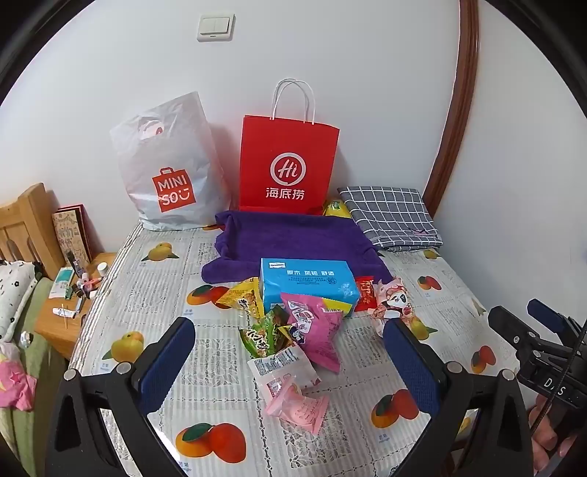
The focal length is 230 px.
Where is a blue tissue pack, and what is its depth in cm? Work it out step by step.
Location: (327, 279)
Endpoints: (259, 284), (355, 282)
Span in the image = sqrt((355 - 259)^2 + (284 - 282)^2) = 96 px
Real span ≈ 15.4 cm
Depth = focal length * real span / span in the image = 230 * 15.4 / 96 = 36.9 cm
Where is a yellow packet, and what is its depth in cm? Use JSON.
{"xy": [243, 295], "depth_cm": 32.5}
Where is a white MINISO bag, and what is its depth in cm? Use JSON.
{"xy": [168, 161], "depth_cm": 39.6}
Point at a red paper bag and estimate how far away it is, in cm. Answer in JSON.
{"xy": [286, 156], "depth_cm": 48.7}
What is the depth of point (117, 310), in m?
0.298
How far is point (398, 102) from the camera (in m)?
0.518
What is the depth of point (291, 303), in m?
0.295
